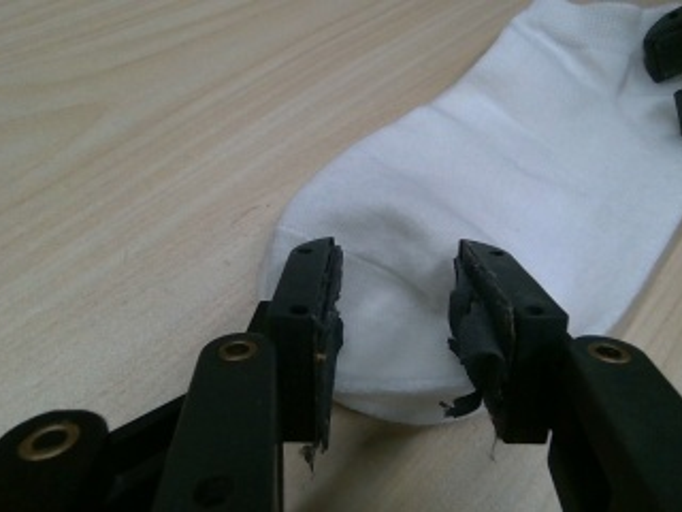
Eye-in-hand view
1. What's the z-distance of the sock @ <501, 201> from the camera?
4.8 inches.
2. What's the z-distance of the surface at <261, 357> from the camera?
2.6 inches.
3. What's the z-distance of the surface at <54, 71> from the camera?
5.9 inches.
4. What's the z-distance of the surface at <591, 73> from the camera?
6.5 inches.
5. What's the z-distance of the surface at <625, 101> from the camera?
6.5 inches.
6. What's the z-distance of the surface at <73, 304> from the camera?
4.4 inches.
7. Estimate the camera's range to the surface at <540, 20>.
6.7 inches.
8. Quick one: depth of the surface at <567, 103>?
6.2 inches.
